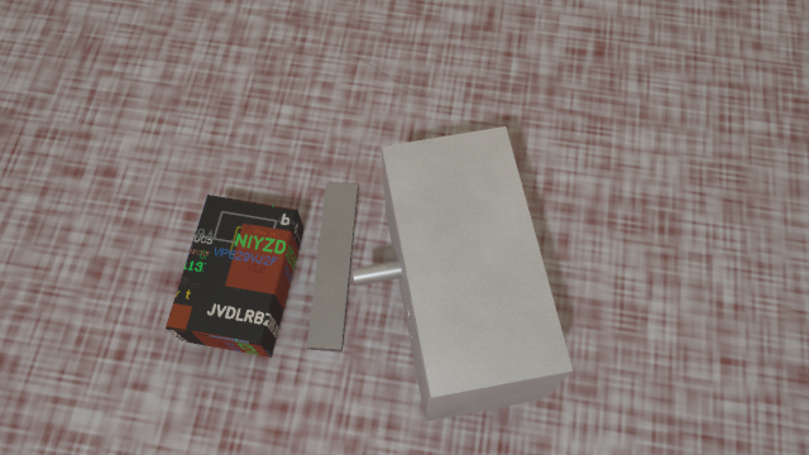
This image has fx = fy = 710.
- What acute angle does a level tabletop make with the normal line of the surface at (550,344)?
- About 90°.
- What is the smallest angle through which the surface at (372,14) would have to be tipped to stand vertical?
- About 90°.
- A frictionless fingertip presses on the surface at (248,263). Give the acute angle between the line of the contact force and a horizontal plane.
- About 90°.
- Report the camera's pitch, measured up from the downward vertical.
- About 23°.
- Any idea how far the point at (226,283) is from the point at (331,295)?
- About 4.6 cm.
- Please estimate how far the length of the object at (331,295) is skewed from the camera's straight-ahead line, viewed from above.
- About 4°.
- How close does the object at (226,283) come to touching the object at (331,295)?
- About 0.8 cm.
